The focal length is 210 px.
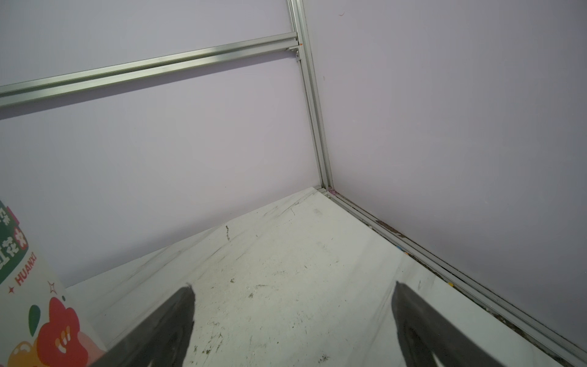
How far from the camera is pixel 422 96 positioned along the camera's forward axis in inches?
12.31

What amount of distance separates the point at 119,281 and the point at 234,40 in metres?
0.577

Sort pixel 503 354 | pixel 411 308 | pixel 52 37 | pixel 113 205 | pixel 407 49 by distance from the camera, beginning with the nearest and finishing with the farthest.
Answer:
1. pixel 411 308
2. pixel 503 354
3. pixel 407 49
4. pixel 52 37
5. pixel 113 205

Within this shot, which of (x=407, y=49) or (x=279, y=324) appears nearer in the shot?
(x=279, y=324)

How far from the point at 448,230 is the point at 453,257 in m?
0.049

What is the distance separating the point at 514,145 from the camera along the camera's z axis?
0.234 metres

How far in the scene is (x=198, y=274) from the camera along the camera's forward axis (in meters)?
0.414

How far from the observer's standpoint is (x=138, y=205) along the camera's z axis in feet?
1.690

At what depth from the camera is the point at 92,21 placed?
15.86 inches

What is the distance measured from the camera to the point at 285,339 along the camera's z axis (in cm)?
26.9

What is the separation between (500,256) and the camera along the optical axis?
284 mm

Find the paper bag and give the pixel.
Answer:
(28,302)

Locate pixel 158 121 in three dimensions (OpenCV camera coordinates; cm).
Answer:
(-31.1, -12.3, 48.6)

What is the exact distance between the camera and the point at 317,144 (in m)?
0.636

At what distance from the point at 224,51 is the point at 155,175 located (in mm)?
328

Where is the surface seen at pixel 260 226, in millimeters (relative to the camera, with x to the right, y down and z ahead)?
(-73, 116, 517)

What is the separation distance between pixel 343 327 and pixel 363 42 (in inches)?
17.15

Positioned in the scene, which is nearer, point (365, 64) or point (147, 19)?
point (365, 64)
